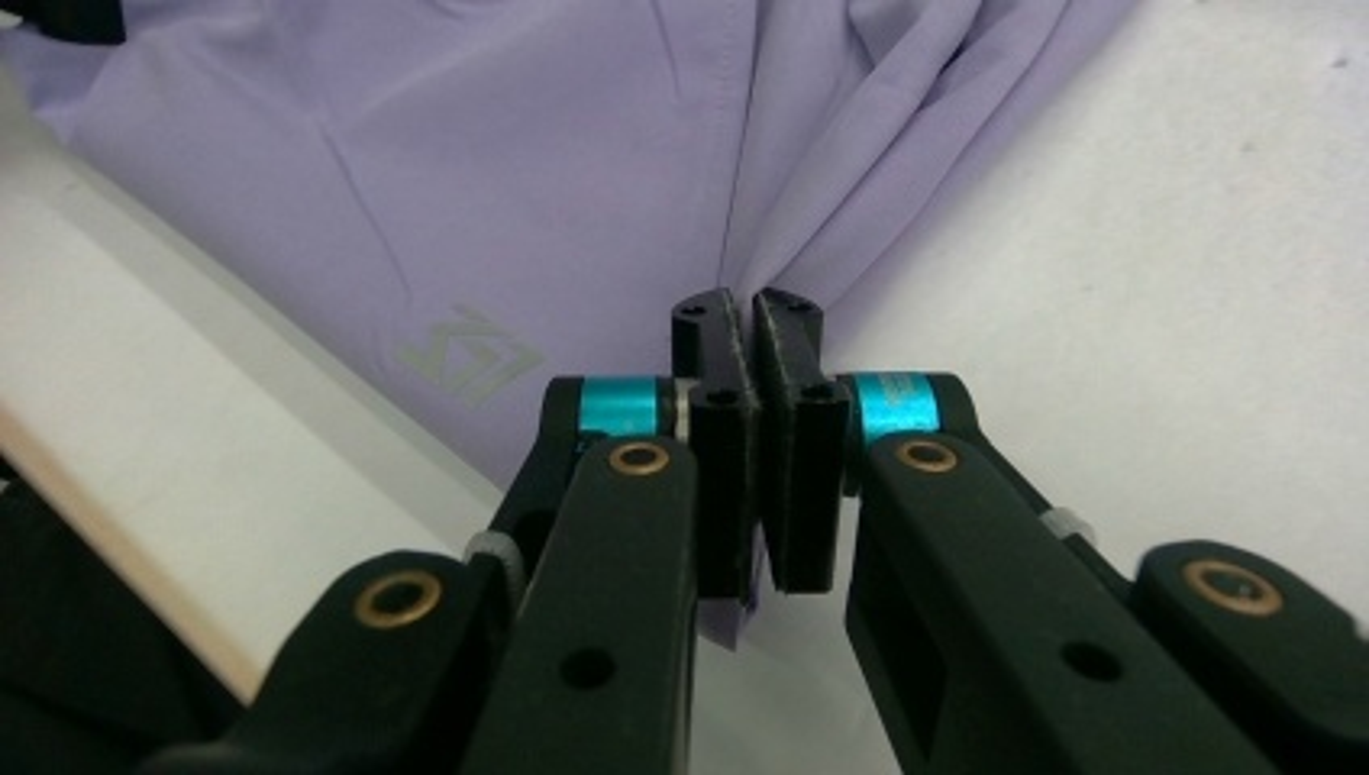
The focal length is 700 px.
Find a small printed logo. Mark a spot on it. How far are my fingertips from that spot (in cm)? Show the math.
Where the fingertips would meet: at (739, 427), depth ≈ 11.2 cm
Small printed logo: at (473, 360), depth ≈ 13.6 cm
Ahead = object depth - fingertip depth = 13.6 - 11.2 = 2.4 cm
Right of the fingertips ≈ -5.0 cm
Down from the fingertips ≈ -1.2 cm
Straight-line distance = √(ahead² + right² + down²) = √(2.4² + (-5.0)² + (-1.2)²) = 5.7 cm
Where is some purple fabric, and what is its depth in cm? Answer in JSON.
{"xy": [473, 172], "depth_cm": 15.7}
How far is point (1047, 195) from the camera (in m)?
0.128
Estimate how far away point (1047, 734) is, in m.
0.043
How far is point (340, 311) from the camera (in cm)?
15.4
